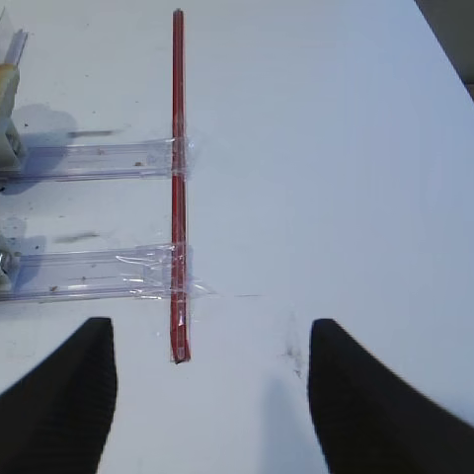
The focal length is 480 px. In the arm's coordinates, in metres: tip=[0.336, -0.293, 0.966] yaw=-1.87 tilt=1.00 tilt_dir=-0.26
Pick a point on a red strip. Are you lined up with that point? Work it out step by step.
Red strip: pixel (181, 350)
Where the gripper would land if lowered vertically: (231, 472)
Error right in the picture ≈ -0.030 m
Error up in the picture ≈ 0.068 m
Picture right, in the arm's axes = (cos(yaw), sin(yaw)) = (cos(-1.87), sin(-1.87)) = (-0.295, -0.956)
Picture up, in the arm's axes = (-sin(yaw), cos(yaw)) = (0.956, -0.295)
Move = error right × picture right + error up × picture up = -0.030 × (-0.295, -0.956) + 0.068 × (0.956, -0.295) = (0.074, 0.009) m
Target = tip + move = (0.336, -0.293) + (0.074, 0.009) = (0.410, -0.284) m
Length of the move = √(0.074² + 0.009²) = 0.075 m
Lined up (within 0.02 m)? 0.075 ≥ 0.02, so no
